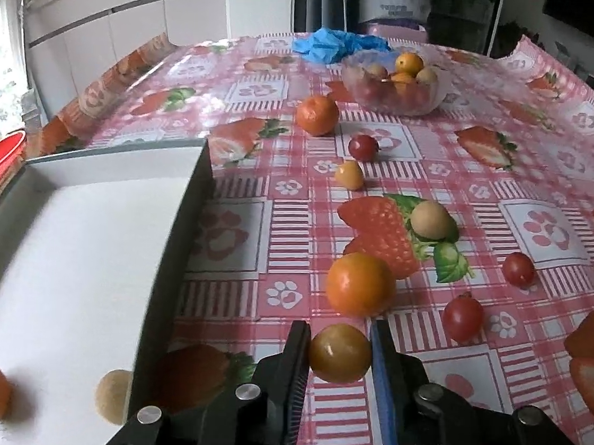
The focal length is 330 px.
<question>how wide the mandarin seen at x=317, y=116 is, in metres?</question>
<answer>0.042</answer>
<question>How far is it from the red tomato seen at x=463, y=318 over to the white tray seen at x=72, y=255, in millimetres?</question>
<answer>264</answer>
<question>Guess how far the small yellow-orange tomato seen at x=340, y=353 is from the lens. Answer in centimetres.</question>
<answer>10.8</answer>
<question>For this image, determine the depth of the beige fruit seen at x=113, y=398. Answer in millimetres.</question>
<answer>108</answer>
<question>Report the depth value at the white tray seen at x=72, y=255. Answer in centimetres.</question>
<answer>18.2</answer>
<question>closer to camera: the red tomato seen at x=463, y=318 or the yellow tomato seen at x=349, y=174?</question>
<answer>red tomato</answer>
